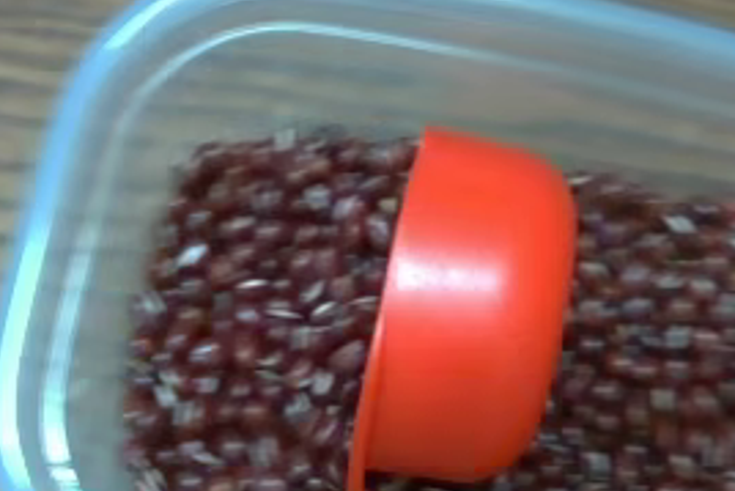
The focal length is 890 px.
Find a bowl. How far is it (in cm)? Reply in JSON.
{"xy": [286, 42], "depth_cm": 15.7}
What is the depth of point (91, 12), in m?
0.224
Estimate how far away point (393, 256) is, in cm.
13.8
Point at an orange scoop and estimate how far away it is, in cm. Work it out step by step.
Location: (475, 300)
Edges: (373, 335), (552, 374)
Apparent span = √((552 − 373)² + (374 − 335)²) = 183 px
True span ≈ 3.0 cm
Depth = focal length × true span ÷ apparent span = 890 × 3.0 ÷ 183 = 14.6 cm
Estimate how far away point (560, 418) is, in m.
0.179
